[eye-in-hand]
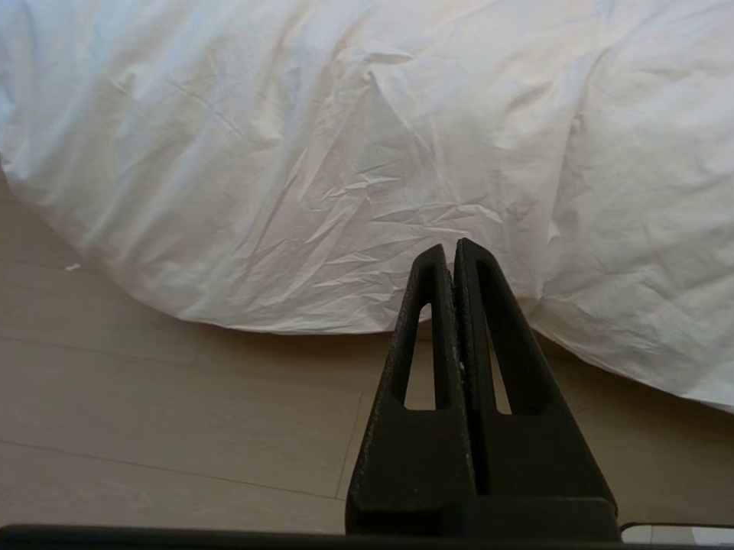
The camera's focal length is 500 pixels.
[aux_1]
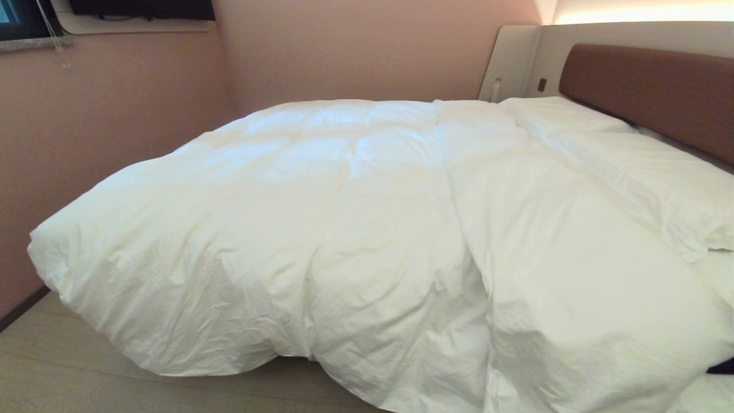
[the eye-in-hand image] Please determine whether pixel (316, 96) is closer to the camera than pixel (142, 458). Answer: Yes
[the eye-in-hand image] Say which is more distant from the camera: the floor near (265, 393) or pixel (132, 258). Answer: floor near (265, 393)
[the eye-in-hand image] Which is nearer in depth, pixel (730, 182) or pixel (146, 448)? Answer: pixel (730, 182)
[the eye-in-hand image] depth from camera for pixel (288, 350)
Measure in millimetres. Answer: 946
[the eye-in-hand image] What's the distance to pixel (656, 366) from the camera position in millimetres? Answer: 577
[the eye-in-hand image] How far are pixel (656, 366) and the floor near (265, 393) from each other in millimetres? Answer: 621
